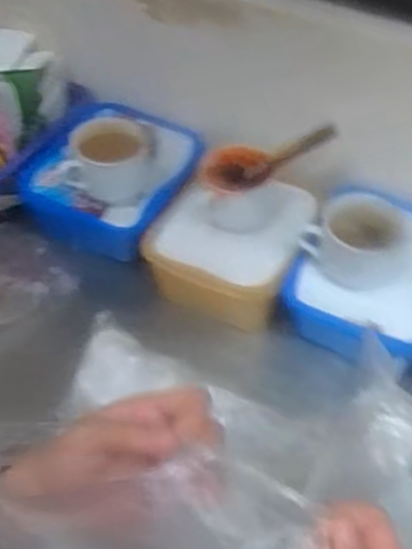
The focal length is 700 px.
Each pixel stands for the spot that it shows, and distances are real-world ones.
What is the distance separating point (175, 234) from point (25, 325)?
0.19m

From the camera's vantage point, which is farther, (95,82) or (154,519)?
(95,82)

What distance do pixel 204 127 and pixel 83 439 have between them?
57.5 cm

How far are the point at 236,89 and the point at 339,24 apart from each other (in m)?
0.16

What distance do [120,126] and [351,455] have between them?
0.51 metres

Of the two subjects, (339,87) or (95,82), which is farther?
(95,82)

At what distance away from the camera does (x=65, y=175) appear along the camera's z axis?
30.65 inches

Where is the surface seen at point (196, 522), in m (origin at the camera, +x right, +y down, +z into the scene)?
(-0.004, 0.123, 0.348)

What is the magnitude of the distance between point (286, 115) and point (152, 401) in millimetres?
493

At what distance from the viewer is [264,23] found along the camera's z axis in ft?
2.43

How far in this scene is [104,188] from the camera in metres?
0.79

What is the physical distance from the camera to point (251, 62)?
30.96 inches

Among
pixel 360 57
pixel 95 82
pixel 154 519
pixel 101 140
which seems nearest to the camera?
pixel 154 519

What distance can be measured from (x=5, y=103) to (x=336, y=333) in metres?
0.46

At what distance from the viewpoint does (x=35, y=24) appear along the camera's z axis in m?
0.89

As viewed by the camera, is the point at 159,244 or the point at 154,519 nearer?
the point at 154,519

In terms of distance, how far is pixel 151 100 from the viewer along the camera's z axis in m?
0.90

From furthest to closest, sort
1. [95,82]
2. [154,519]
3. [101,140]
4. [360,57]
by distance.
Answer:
1. [95,82]
2. [101,140]
3. [360,57]
4. [154,519]

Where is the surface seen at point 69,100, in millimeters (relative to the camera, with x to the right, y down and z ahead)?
(-180, -231, 937)

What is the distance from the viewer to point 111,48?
865 mm

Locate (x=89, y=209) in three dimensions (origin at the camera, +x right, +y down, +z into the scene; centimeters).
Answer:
(-13.3, -7.5, 81.0)

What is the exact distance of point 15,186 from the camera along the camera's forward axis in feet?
2.71

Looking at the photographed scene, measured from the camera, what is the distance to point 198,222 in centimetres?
76.7
